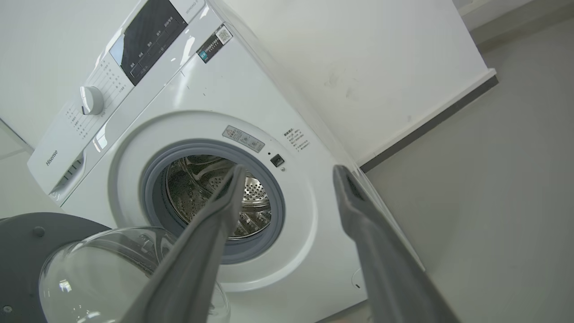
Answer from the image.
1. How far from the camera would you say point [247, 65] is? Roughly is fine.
Approximately 38 cm.
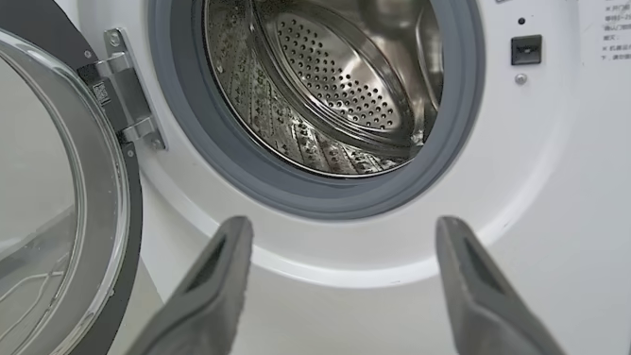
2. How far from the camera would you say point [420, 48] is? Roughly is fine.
Approximately 77 cm.
